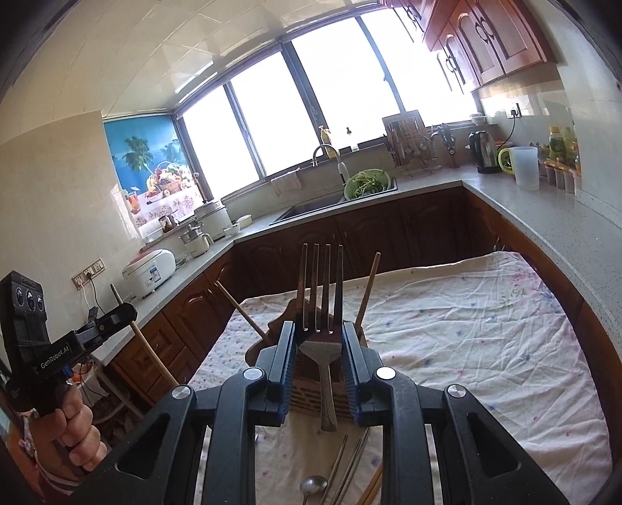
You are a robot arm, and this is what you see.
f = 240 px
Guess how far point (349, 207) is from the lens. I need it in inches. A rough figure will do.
48 in
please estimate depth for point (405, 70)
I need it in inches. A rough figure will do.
50 in
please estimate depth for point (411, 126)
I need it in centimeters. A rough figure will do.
123 cm
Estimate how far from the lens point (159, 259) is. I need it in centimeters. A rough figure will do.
120 cm
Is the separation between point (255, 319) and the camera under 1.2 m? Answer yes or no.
yes
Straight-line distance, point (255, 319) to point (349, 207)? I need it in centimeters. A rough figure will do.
82 cm
